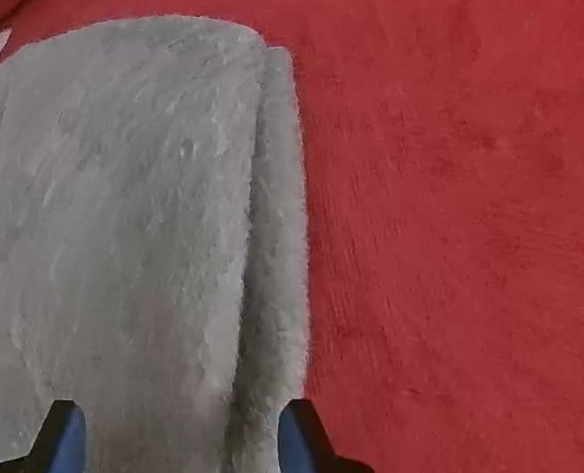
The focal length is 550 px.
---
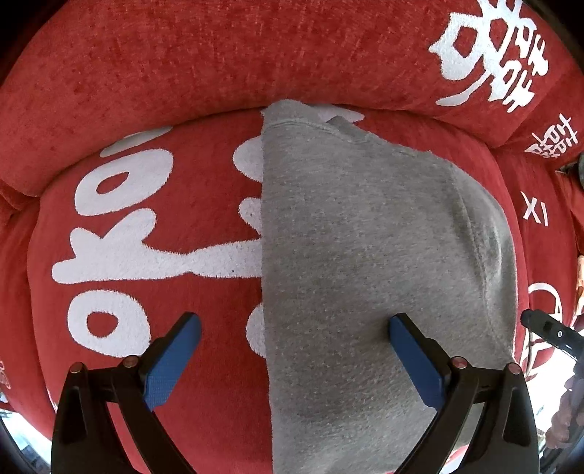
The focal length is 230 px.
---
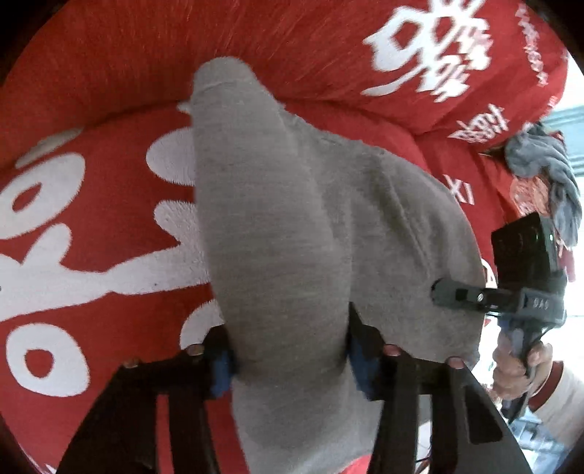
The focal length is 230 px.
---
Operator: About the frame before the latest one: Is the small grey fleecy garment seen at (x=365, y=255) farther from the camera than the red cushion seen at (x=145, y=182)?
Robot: no
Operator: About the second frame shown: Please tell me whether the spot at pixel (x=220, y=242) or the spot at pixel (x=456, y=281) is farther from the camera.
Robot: spot at pixel (x=220, y=242)
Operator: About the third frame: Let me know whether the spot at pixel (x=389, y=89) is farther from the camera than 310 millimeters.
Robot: no
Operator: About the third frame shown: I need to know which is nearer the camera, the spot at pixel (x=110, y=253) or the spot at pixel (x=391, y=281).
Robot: spot at pixel (x=110, y=253)
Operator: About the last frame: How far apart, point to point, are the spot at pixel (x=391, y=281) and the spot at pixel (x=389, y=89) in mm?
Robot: 170
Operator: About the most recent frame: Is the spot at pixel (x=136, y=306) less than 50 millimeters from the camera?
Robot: no
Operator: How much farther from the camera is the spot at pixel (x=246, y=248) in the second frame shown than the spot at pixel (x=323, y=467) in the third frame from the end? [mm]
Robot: 65
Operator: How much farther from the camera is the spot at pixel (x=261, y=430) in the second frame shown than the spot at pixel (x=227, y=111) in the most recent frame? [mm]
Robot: 30
